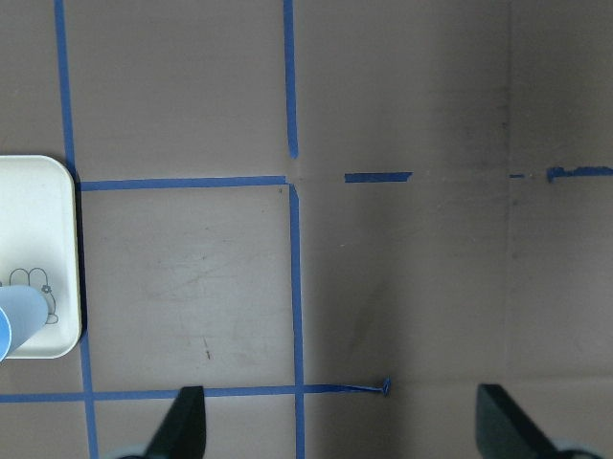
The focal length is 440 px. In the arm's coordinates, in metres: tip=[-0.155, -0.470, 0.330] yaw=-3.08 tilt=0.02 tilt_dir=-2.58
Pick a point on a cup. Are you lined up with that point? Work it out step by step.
Cup: at (24, 311)
Where the gripper would land: (316, 253)
Offset right in the picture: about -0.294 m
Offset up in the picture: about -0.046 m
Picture right, in the arm's axes = (cos(yaw), sin(yaw)) = (cos(-3.08), sin(-3.08)) = (-0.998, -0.062)
Picture up, in the arm's axes = (-sin(yaw), cos(yaw)) = (0.062, -0.998)
Move = offset right * picture right + offset up * picture up = -0.294 * (-0.998, -0.062) + (-0.046) * (0.062, -0.998) = (0.291, 0.064) m
Goal = tip + move = (-0.155, -0.470) + (0.291, 0.064) = (0.136, -0.406) m
Length of the move = sqrt(0.291^2 + 0.064^2) = 0.298 m
Lined up (within 0.02 m)? 0.298 >= 0.02, so no
